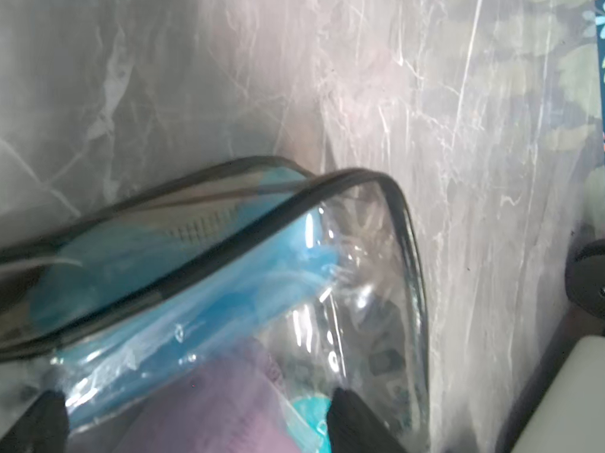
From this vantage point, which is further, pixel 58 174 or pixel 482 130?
pixel 482 130

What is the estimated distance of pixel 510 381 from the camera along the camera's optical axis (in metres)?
0.367

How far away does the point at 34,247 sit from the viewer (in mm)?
92

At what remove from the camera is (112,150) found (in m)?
0.108

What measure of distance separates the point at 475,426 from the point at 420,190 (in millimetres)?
177

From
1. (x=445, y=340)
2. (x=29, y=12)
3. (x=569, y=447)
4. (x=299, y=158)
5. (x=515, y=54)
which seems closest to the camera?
(x=29, y=12)

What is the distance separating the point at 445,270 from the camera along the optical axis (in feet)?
0.887

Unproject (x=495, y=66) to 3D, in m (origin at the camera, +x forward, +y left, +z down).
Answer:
(0.297, -0.123, -0.102)

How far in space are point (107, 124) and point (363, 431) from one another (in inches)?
3.75

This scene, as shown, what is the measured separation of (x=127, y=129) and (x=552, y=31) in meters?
0.378

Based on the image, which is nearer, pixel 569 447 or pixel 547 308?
pixel 569 447

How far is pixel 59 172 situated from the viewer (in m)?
0.097

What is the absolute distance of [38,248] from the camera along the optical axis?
0.091 metres

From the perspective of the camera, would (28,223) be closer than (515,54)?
Yes

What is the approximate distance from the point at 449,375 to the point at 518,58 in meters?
0.213

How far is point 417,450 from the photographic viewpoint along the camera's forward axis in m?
0.232

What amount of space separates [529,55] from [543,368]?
0.249 meters

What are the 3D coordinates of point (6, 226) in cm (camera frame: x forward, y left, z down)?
(8.9, 7.6, 0.1)

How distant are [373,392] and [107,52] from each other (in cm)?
17.0

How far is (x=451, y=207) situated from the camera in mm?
268

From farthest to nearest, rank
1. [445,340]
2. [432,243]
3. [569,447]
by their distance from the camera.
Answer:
1. [569,447]
2. [445,340]
3. [432,243]

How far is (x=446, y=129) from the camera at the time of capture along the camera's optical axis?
0.255m

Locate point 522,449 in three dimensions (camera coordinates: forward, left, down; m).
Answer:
(0.357, -0.153, 0.150)
